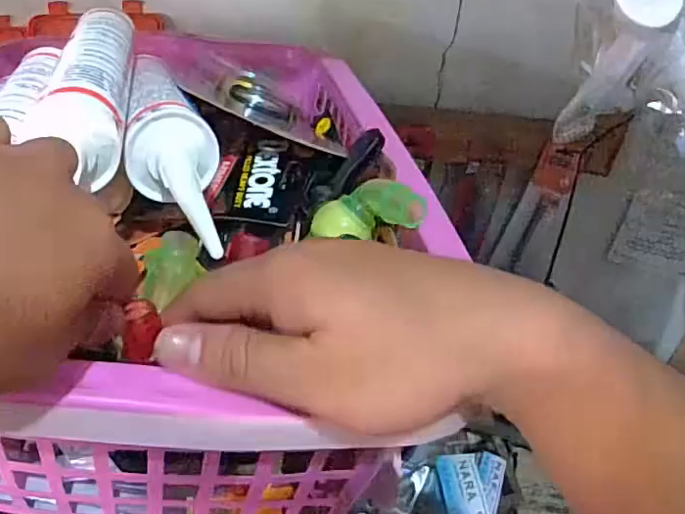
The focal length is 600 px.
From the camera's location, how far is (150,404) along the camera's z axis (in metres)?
0.173

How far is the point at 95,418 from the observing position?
0.169m

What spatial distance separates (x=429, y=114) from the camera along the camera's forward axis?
737mm

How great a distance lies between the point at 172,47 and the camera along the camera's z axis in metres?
0.485

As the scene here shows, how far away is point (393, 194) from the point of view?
1.010 feet

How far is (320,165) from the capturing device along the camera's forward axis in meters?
0.374

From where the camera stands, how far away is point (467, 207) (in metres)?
0.751
